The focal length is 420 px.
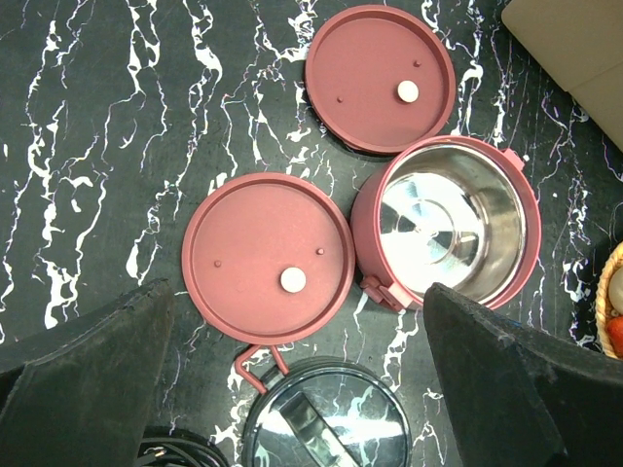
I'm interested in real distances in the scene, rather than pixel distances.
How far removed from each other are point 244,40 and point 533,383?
1.238 feet

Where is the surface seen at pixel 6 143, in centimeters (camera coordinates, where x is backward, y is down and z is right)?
(-32.9, -7.2, -24.4)

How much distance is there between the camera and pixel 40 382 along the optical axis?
0.073m

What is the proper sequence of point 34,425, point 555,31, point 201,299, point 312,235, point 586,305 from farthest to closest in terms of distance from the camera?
point 586,305 > point 555,31 > point 312,235 > point 201,299 > point 34,425

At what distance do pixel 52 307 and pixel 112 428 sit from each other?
0.894 ft

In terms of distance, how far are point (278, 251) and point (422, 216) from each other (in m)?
0.140

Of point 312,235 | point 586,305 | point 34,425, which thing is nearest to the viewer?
point 34,425

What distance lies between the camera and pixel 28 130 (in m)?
0.334

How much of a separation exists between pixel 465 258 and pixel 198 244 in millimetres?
247

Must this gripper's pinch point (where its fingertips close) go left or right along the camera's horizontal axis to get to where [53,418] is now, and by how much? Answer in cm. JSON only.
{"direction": "left", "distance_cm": 4.3}

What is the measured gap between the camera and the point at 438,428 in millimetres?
380

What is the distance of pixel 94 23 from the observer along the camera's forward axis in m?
0.354

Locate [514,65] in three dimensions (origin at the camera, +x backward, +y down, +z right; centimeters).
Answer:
(-43.9, -17.4, 21.1)

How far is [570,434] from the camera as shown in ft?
0.224

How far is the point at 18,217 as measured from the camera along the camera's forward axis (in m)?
0.325

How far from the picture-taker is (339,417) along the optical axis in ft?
1.185

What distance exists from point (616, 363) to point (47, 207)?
0.371 m

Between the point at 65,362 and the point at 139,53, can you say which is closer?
the point at 65,362

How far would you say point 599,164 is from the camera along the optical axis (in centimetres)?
44.8

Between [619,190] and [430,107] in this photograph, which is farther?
[619,190]

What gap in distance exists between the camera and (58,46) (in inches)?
13.60

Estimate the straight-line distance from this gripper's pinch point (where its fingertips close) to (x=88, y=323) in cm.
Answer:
7.0

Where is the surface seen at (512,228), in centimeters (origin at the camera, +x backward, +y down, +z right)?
(-36.6, -0.5, 17.4)

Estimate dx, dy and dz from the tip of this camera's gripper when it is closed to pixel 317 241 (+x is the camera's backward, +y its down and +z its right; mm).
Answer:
(-222, -12, 11)

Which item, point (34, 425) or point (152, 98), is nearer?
point (34, 425)

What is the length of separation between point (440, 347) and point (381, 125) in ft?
0.979

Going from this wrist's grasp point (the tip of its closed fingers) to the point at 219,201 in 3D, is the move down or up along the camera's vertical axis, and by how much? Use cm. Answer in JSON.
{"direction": "up", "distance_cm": 4.6}
